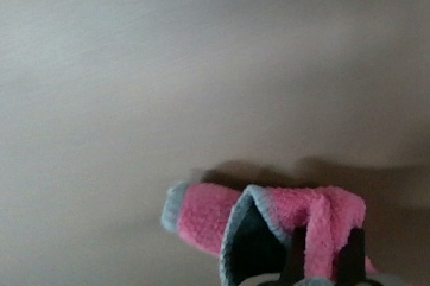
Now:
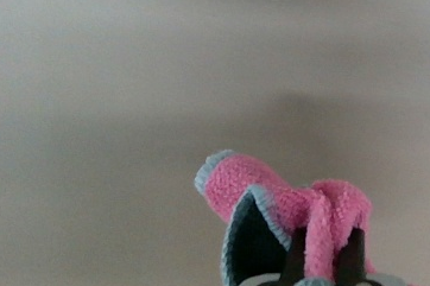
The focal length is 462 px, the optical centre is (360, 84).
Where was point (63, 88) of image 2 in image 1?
[164, 268]
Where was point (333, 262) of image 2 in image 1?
on the gripper
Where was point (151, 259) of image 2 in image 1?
out of view
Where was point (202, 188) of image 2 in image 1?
moved
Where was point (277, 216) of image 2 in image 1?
moved
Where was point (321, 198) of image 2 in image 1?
moved
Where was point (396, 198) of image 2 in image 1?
out of view
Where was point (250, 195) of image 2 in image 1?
moved
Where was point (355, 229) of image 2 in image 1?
on the gripper
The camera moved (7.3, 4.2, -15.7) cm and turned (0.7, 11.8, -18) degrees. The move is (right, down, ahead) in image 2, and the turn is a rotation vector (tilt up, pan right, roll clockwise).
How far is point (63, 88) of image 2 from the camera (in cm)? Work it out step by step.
In image 1: (164, 268)
Lens distortion: small
With the camera's turn undone = (164, 268) rotated by (-0.7, -11.8, 18) degrees = (-19, 204)
Shift in y = 204 − 88 = 116 px
Pixels from centre = 204 − 84 = 120 px
Depth = (focal length × move down − pixels from centre × move ahead) ÷ shift = (462 × 4.2 − 120 × (-15.7)) ÷ 116 = (1940.4 − (-1884)) ÷ 116 = 3824.4 ÷ 116 = 33.0 cm
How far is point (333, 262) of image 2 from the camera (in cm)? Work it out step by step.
In image 1: it moves with the camera, so can't triangulate
Depth ≈ 13.4 cm
